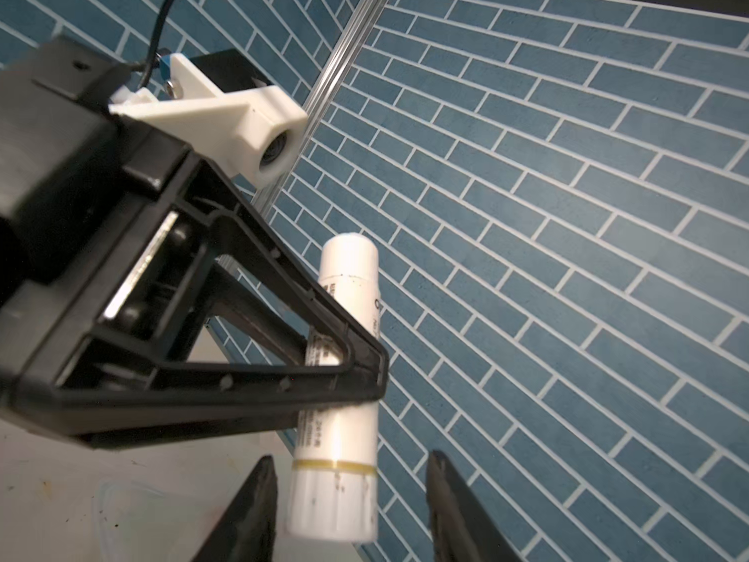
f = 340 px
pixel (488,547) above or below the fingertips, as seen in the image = Below.
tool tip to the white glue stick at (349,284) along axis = 0.042 metres.
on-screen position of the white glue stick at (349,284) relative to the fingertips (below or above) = Above.
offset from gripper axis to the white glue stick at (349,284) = 0.002 metres to the right; 0.032 metres up.
